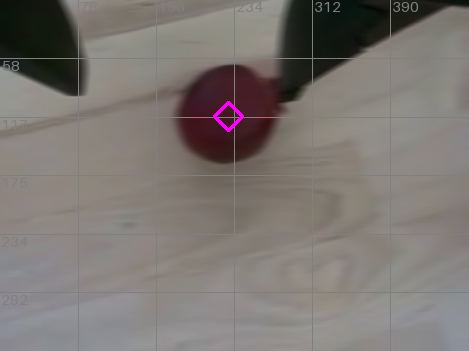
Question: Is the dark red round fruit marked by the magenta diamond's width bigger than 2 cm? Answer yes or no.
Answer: Yes.

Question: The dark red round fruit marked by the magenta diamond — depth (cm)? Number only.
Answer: 15.4

